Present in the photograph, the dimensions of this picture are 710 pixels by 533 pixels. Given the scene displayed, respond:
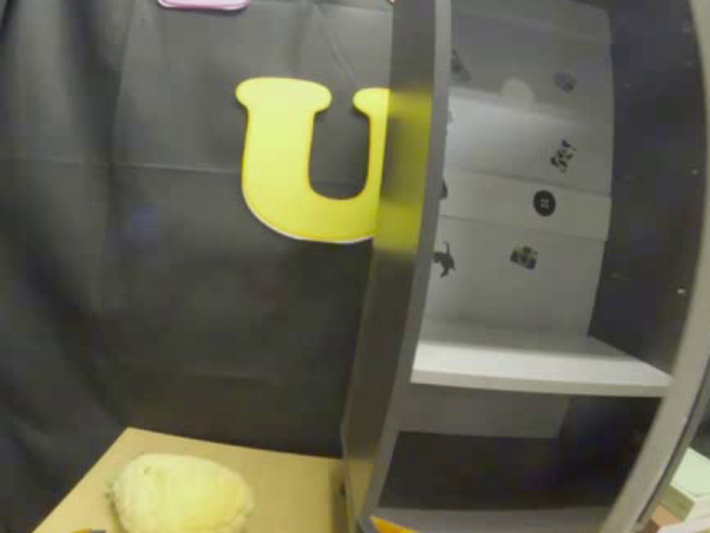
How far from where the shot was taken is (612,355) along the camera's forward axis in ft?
2.235

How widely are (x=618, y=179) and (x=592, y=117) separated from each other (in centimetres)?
12.8

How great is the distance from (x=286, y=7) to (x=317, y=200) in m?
0.467

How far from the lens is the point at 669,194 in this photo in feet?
2.066

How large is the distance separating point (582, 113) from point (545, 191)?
0.174 m

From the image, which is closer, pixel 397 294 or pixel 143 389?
pixel 397 294

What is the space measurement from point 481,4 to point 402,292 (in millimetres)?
619

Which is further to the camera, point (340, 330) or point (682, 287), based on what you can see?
point (340, 330)

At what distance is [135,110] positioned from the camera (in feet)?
2.818

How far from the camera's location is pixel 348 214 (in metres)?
0.890

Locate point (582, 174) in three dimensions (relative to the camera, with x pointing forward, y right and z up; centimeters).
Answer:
(80.5, 38.7, 16.9)

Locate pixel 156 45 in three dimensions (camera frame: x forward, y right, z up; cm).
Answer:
(87.3, -35.8, 49.2)

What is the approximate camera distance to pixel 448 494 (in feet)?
1.987

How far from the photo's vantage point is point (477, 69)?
78.6cm

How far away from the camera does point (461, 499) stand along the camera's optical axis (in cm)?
59.5

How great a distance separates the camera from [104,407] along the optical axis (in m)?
0.875

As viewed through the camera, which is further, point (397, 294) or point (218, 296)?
point (218, 296)
